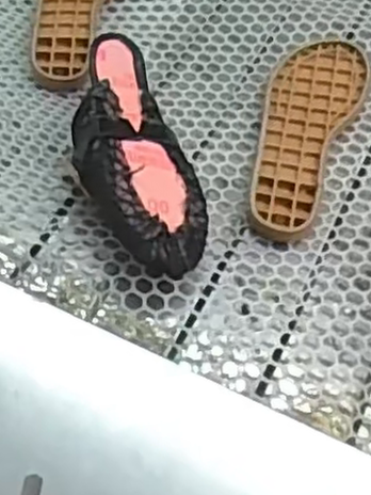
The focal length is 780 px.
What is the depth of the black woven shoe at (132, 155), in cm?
60.8
